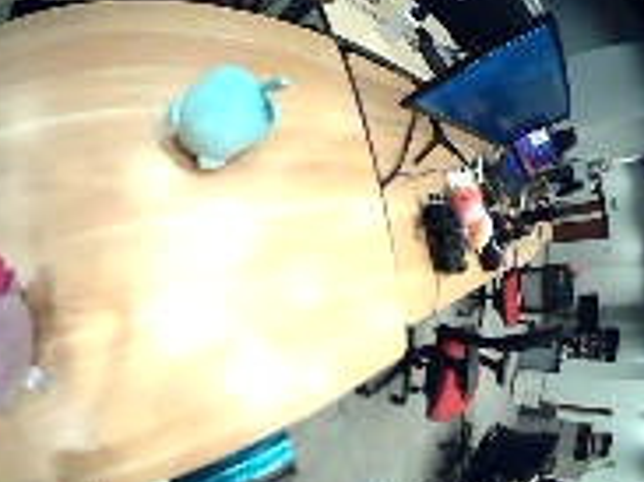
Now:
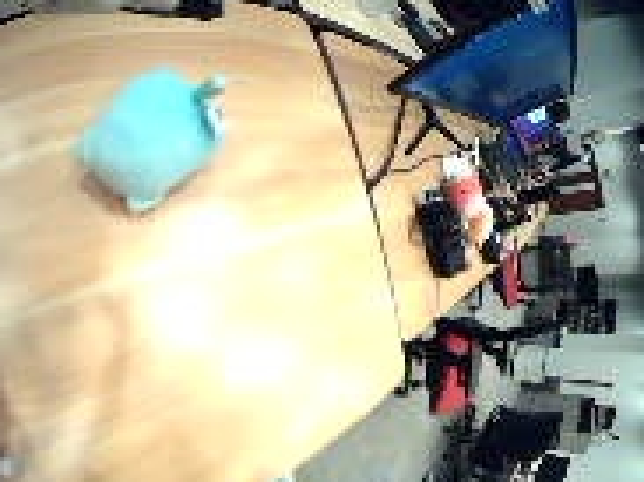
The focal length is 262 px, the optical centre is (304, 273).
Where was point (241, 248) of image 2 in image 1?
[277, 214]
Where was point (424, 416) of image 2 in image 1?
[420, 424]
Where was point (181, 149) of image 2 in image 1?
[246, 127]
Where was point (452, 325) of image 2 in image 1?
[451, 332]
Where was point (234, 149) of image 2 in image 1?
[276, 138]
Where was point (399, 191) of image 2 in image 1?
[406, 193]
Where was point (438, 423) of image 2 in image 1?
[434, 437]
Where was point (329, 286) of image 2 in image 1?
[344, 258]
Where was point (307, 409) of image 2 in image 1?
[320, 363]
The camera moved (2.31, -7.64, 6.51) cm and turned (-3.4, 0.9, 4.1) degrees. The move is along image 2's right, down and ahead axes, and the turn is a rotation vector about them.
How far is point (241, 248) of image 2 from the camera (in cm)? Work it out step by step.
Match in image 1: (277, 214)
Lens distortion: small
With the camera's turn undone = (277, 214) rotated by (3.4, -0.9, -4.1) degrees = (268, 200)
Parallax in y = 200 − 248 = -48 px
Pixels from centre = 200 − 273 = -73 px
Depth = (focal length × move down − pixels from centre × move ahead) ÷ parallax = (262 × (-7.64) − (-73) × 6.51) ÷ (-48) = (-2001.68 − (-475.23)) ÷ (-48) = -1526.45 ÷ (-48) = 31.8 cm
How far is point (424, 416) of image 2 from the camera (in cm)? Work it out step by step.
Match in image 1: (420, 424)
Lens distortion: too large to triangulate
Depth ≈ 177.8 cm
